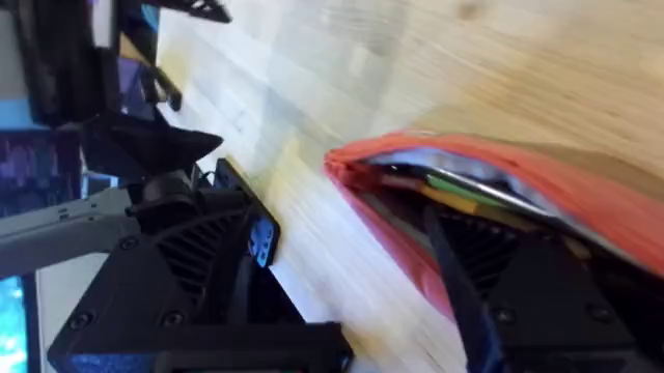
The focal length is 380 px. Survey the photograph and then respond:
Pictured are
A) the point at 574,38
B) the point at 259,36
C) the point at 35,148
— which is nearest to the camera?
the point at 574,38

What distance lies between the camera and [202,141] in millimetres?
310

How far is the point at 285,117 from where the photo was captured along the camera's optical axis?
1.521 feet

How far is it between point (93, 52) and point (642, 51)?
35.0 cm

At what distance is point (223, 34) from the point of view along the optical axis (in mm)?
591

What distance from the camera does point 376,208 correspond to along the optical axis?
8.91 inches

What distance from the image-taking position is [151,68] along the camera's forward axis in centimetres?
86.9

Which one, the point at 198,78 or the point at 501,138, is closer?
the point at 501,138

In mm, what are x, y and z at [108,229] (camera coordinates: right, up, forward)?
(-259, -55, 430)

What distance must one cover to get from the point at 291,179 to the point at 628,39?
1.132 ft

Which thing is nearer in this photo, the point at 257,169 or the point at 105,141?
the point at 105,141

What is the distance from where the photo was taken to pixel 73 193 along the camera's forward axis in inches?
76.16

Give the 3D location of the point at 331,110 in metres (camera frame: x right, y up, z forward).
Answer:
(-0.006, 0.074, 0.394)

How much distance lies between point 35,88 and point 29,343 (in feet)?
8.497

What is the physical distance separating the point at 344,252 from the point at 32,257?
33.6 cm

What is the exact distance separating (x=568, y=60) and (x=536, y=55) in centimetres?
1.9

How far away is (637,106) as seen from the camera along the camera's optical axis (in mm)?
197

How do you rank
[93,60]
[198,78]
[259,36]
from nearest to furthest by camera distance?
[93,60] → [259,36] → [198,78]

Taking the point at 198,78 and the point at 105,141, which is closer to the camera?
the point at 105,141

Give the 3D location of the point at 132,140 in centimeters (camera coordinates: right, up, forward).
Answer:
(-15.9, 3.2, 29.4)

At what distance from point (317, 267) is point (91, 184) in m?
2.114

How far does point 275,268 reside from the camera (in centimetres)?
50.6

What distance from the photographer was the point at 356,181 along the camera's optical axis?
9.09 inches
